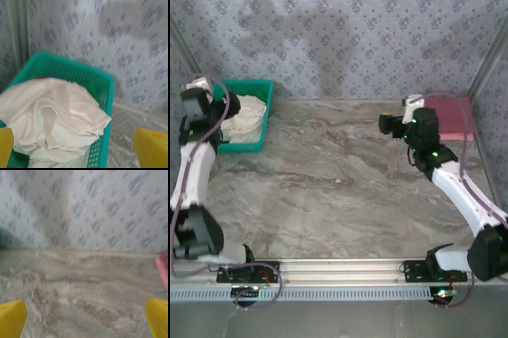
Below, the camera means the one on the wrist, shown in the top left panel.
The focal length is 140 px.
fingers to the teal basket at [62, 64] forward along the gripper's axis - 358 millimetres
the teal basket at [62, 64] left-right relation to gripper - left
gripper advance needed to reach the cream-white t-shirt at [52, 118] - 143 millimetres
L/R of the cream-white t-shirt at [52, 118] w.r.t. gripper - left
